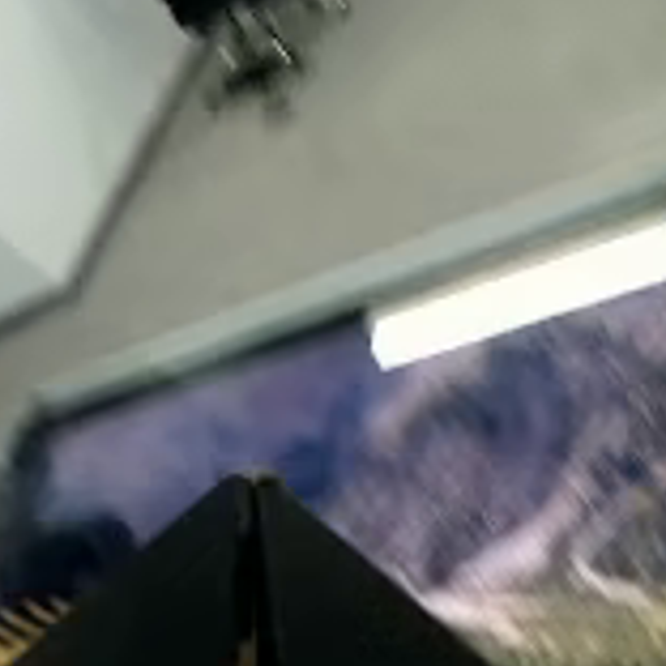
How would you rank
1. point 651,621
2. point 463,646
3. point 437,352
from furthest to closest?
1. point 437,352
2. point 651,621
3. point 463,646

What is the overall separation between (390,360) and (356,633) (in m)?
0.947

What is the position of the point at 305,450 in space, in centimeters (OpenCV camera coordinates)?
(-2.9, 12.2, 101.5)

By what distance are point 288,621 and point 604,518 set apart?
688 millimetres

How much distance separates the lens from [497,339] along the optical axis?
3.153 feet

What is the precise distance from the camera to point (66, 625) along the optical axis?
0.345 ft

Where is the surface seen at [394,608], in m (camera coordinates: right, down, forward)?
(0.007, 0.032, 0.114)

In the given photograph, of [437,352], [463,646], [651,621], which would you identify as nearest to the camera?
[463,646]

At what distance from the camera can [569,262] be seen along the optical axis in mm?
1002

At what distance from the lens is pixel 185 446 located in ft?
3.752

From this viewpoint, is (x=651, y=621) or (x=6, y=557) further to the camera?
(x=6, y=557)

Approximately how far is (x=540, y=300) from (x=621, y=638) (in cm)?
38.1

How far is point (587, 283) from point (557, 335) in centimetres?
7.6

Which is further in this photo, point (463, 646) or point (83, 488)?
point (83, 488)

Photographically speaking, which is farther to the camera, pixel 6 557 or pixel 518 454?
pixel 6 557

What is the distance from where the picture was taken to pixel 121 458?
47.40 inches

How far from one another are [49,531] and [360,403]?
45.3cm

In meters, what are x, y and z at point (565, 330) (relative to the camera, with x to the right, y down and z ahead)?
(0.210, -0.001, 0.922)

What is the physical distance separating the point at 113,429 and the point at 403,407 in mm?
462

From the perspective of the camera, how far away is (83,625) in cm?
10.5

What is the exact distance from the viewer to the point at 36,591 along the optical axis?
1.116 metres

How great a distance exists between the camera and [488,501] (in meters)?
0.835

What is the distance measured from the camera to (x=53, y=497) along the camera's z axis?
1232mm
